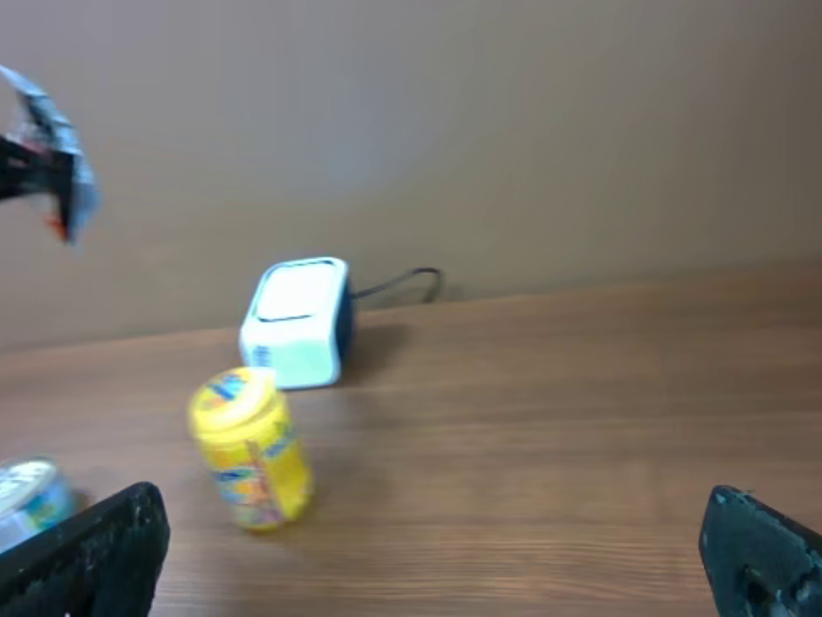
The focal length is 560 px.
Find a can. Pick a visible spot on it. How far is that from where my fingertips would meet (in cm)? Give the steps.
Where the fingertips would meet: pixel (433, 511), depth ≈ 9.5 cm
Can: pixel (240, 420), depth ≈ 32.8 cm
Forward = object depth - fingertip depth = 32.8 - 9.5 = 23.3 cm
Right of the fingertips ≈ -11.5 cm
Down from the fingertips ≈ 3.2 cm
Straight-line distance = sqrt(forward^2 + right^2 + down^2) = sqrt(23.3^2 + (-11.5)^2 + 3.2^2) = 26.2 cm
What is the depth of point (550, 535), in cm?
31.8
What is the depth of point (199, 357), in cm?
63.2
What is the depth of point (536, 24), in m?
0.52
